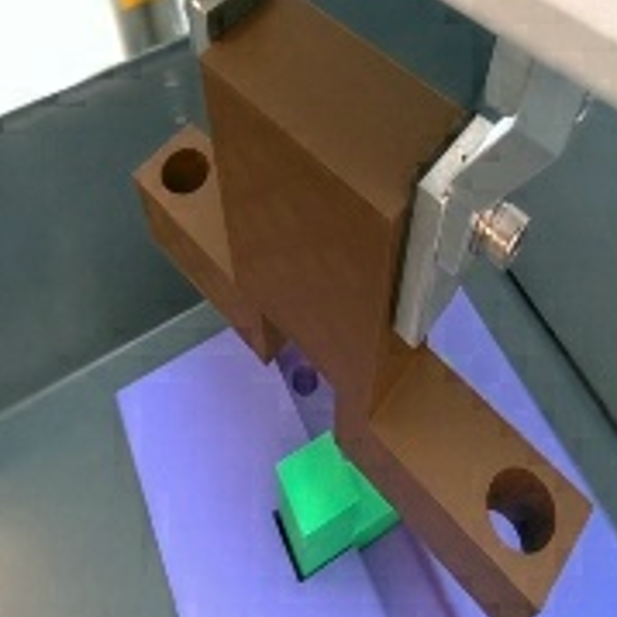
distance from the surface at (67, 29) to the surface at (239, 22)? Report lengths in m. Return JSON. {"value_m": 0.325}
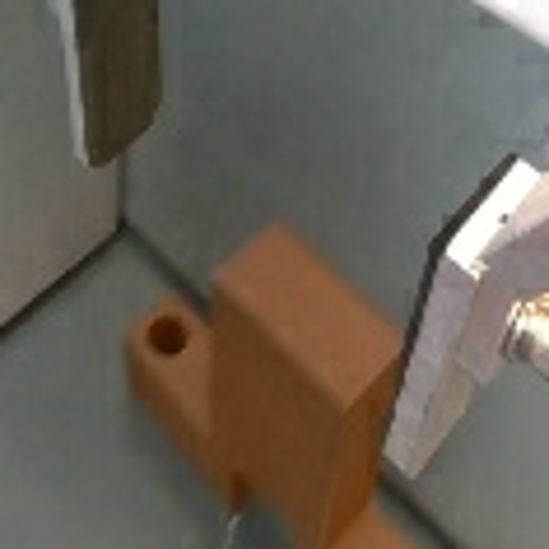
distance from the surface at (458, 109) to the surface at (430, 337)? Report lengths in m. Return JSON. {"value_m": 0.213}
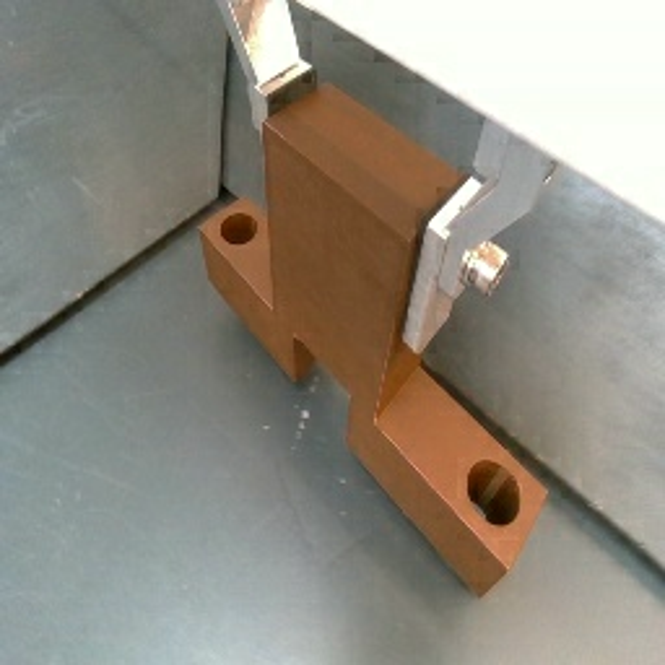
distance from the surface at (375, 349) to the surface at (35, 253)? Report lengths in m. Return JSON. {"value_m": 0.202}
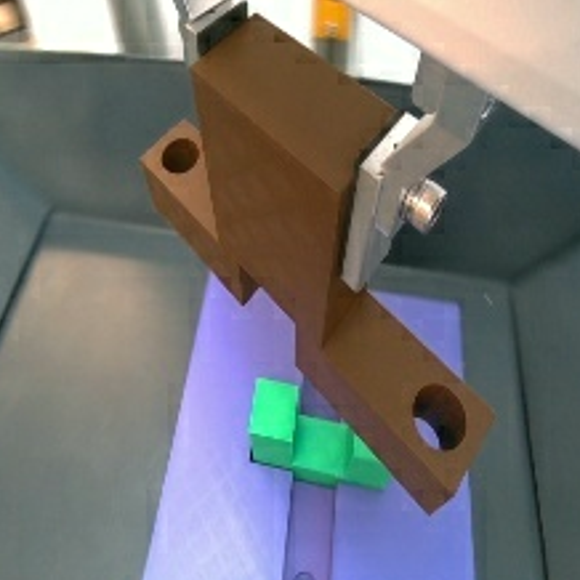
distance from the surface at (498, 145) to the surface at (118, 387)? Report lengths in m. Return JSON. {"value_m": 0.390}
